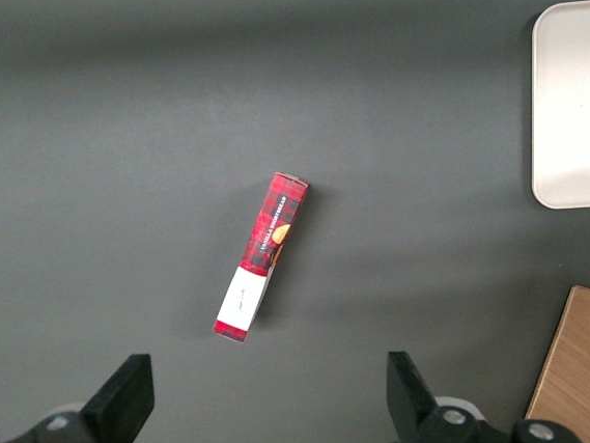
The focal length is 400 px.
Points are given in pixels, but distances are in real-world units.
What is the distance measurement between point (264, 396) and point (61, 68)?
0.536 meters

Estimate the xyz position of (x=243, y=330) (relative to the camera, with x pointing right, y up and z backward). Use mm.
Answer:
(-64, -135, -498)

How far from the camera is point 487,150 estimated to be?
533mm

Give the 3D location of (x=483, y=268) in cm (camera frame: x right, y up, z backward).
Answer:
(26.0, -6.4, -55.0)

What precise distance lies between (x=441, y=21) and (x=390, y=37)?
67mm

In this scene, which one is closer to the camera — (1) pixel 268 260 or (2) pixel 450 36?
(1) pixel 268 260

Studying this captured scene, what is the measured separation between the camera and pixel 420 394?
10.9 centimetres

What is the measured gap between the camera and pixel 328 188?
0.546m

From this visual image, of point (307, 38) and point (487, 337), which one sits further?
point (487, 337)

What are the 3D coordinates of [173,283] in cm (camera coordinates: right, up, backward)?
(-17.2, -8.9, -57.0)

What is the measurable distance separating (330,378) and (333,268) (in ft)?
0.538

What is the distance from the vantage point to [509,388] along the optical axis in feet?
1.884

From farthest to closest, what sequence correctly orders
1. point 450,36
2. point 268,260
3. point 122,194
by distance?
point 122,194 → point 450,36 → point 268,260

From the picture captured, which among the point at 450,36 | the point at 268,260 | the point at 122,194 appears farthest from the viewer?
the point at 122,194

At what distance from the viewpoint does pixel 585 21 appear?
1.673 ft

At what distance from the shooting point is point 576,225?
54.2 centimetres

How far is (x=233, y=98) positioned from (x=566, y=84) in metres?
0.435

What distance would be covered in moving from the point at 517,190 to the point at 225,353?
1.525 ft

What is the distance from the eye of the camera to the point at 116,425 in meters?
0.114

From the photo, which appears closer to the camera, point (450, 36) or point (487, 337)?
point (450, 36)

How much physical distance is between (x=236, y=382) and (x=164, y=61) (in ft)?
1.503

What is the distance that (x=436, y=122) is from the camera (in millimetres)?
531

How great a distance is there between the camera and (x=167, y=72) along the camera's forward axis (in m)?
0.536
